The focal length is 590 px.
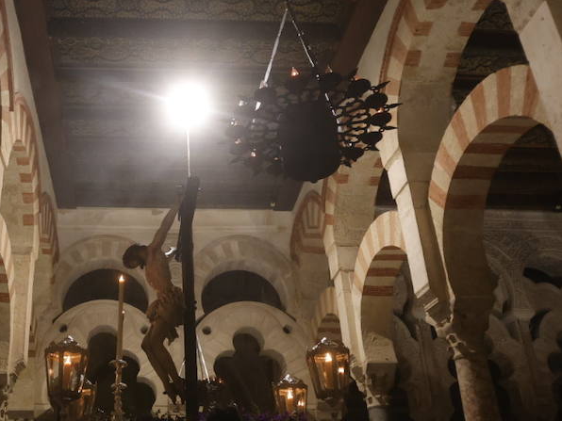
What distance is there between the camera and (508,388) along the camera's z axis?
9.33 m

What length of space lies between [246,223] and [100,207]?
2.60m

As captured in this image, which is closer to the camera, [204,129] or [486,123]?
[486,123]

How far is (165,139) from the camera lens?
850cm

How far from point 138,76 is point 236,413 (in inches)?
230

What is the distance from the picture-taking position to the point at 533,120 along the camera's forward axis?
5420mm

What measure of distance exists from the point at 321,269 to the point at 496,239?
3.04 metres

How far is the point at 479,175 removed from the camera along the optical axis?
586cm

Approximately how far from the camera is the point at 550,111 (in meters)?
4.21

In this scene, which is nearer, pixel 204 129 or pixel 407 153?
pixel 407 153

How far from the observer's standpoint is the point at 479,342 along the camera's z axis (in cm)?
539

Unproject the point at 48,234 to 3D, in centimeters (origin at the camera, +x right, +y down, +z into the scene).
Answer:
(-356, 33, 852)

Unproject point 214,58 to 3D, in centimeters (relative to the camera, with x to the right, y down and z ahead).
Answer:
(-82, -176, 713)

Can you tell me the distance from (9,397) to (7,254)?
1924 millimetres

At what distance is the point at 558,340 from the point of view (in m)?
10.1

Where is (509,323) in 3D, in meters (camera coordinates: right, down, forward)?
(3.45, 1.81, 9.88)

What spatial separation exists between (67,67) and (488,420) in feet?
19.0

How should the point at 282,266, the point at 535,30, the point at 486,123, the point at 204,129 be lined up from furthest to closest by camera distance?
1. the point at 282,266
2. the point at 204,129
3. the point at 486,123
4. the point at 535,30

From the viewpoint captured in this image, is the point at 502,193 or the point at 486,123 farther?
the point at 502,193

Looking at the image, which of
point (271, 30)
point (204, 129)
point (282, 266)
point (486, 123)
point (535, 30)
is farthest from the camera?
point (282, 266)

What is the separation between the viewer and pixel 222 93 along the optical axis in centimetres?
756

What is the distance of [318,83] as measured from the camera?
382 centimetres

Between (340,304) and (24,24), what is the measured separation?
5015mm
